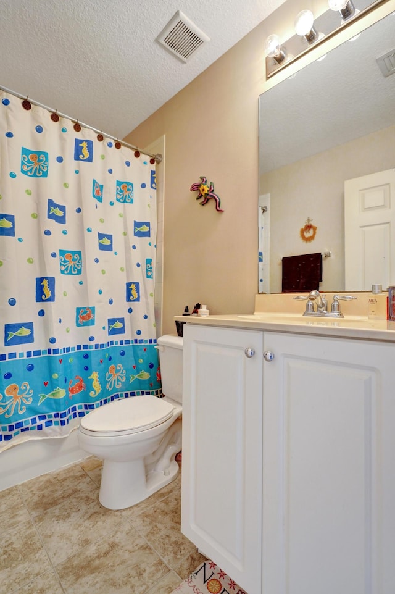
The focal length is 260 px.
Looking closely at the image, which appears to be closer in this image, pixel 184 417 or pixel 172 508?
pixel 184 417

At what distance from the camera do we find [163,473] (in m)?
1.42

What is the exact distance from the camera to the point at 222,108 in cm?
154

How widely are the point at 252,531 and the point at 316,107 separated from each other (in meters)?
1.60

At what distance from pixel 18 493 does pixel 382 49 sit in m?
2.51

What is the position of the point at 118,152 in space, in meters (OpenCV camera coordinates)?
(-0.53, -0.97, 1.78)

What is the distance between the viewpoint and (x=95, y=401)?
1594mm

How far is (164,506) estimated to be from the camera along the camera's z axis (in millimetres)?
1228

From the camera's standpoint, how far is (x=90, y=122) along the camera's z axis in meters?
2.12

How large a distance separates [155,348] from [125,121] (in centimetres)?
180

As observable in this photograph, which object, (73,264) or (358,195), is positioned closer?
(358,195)

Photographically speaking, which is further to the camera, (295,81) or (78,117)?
(78,117)

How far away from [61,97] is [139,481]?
2.46 metres

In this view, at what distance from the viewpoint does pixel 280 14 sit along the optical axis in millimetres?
1277

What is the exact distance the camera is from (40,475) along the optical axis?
4.79ft

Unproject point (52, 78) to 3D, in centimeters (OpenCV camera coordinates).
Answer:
(-92, -140, 169)

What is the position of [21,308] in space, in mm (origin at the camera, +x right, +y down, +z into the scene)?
(-919, 60, 1380)

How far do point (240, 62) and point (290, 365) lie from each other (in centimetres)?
166

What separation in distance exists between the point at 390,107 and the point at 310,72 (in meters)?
0.41

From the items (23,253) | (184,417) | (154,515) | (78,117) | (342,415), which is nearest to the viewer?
(342,415)

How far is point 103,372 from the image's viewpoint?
163 centimetres

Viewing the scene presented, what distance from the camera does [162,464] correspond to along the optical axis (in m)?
1.45

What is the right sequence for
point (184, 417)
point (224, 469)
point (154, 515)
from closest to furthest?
1. point (224, 469)
2. point (184, 417)
3. point (154, 515)
